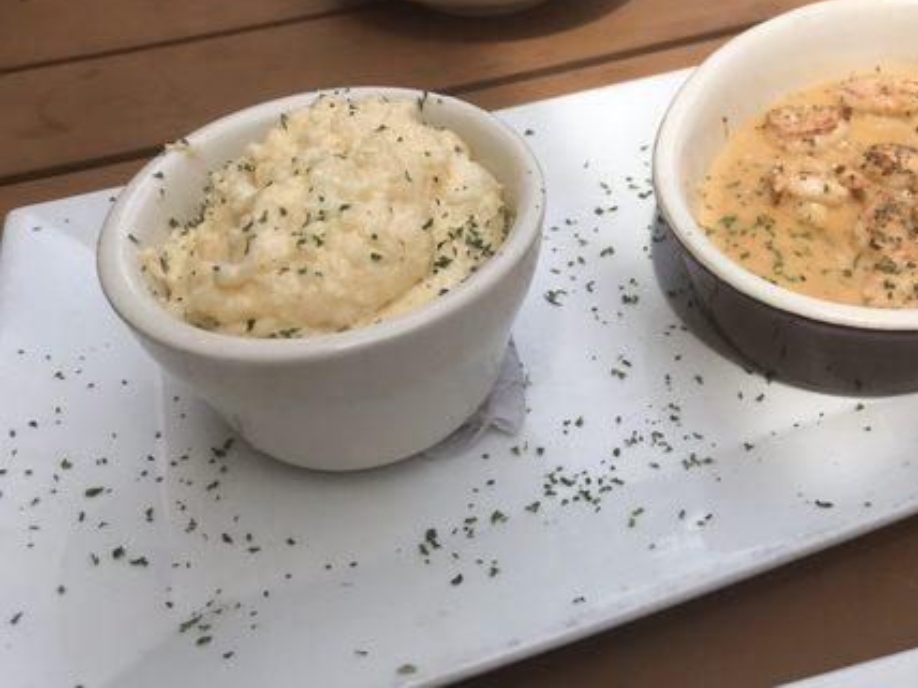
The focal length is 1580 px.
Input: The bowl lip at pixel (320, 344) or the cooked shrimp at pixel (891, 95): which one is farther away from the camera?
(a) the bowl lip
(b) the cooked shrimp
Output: (b)
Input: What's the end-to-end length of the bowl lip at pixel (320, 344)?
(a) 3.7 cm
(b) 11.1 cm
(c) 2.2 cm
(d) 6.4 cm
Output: (b)
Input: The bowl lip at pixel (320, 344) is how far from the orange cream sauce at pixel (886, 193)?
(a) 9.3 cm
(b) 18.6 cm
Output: (b)
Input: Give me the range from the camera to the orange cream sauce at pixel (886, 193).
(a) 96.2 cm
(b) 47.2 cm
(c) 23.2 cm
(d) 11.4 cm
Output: (b)
